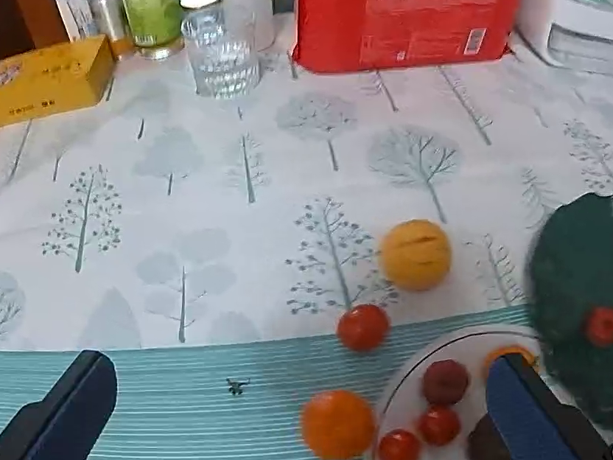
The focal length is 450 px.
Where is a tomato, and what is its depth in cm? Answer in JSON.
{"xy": [363, 327], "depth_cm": 30.0}
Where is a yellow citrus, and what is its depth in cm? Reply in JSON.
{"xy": [415, 255], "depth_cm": 30.9}
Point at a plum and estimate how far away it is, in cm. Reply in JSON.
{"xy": [446, 382], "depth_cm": 27.3}
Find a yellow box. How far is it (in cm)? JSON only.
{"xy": [45, 84], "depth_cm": 47.7}
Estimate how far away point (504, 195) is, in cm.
39.8
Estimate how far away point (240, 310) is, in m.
0.34
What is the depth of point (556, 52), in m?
0.52
